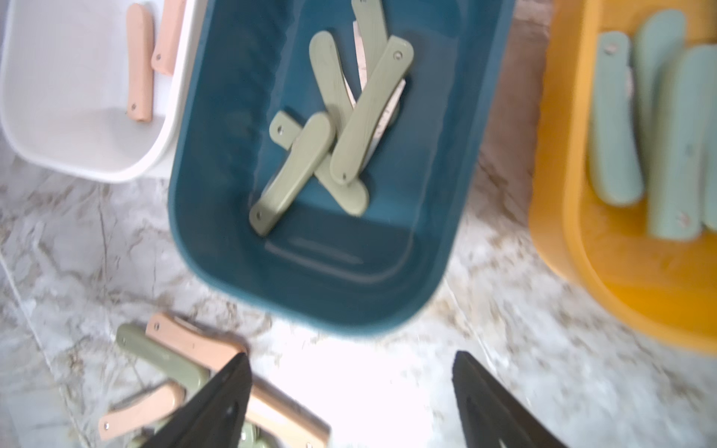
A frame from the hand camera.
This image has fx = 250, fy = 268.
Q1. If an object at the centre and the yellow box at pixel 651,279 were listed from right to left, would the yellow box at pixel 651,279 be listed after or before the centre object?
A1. before

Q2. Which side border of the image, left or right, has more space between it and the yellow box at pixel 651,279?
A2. left

